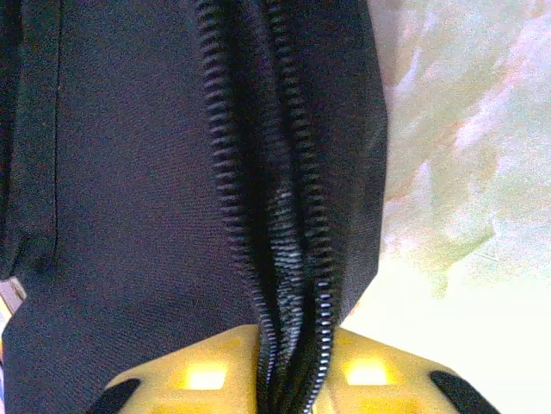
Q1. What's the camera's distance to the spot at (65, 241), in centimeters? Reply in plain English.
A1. The camera sees the spot at (65, 241) at a depth of 21.0 cm.

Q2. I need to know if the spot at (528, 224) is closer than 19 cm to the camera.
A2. yes

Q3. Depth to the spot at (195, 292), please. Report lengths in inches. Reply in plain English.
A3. From the lens, the spot at (195, 292) is about 6.2 in away.

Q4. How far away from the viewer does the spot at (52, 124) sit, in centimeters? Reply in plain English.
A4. The z-distance from the camera to the spot at (52, 124) is 19.6 cm.

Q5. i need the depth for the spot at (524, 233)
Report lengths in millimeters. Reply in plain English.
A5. From the lens, the spot at (524, 233) is about 93 mm away.

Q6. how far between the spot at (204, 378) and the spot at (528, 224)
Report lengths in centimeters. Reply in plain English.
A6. A straight line from the spot at (204, 378) to the spot at (528, 224) would be 9.3 cm long.

